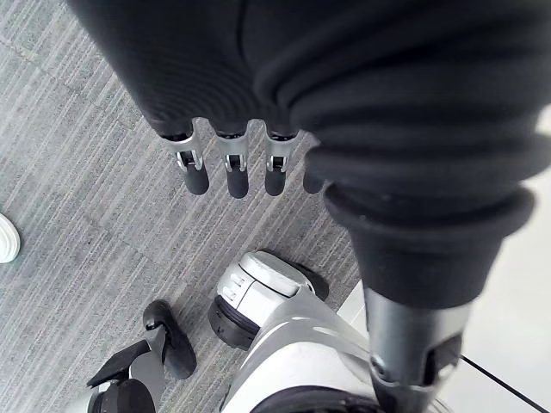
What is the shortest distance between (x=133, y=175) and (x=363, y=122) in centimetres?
64.4

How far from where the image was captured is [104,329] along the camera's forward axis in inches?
24.54

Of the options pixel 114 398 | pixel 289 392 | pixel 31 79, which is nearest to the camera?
pixel 289 392

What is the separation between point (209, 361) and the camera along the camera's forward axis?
63.5 centimetres

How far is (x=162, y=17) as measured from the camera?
60 millimetres

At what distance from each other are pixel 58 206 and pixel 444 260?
0.774 meters

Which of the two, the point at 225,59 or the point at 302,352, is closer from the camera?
the point at 225,59

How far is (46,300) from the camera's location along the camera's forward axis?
0.615 m

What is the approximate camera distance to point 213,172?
596mm

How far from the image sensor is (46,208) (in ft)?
1.972

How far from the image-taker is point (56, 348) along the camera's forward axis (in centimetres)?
62.3

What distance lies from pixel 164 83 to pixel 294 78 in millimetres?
40

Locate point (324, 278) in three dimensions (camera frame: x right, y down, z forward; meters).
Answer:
(0.096, 0.152, 0.620)

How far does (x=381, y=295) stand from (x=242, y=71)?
0.082 meters

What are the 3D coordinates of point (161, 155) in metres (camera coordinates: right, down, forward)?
(-0.276, -0.133, 0.589)

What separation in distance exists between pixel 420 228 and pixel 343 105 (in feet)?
0.121

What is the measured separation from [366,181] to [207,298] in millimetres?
625

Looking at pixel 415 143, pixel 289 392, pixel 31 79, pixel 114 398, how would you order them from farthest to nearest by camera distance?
1. pixel 31 79
2. pixel 114 398
3. pixel 289 392
4. pixel 415 143

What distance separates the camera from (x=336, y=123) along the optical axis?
0.231 ft

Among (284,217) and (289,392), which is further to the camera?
(284,217)

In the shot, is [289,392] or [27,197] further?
[27,197]

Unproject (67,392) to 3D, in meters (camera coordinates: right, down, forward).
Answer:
(-0.530, 0.438, 0.632)

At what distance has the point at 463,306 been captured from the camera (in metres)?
0.088
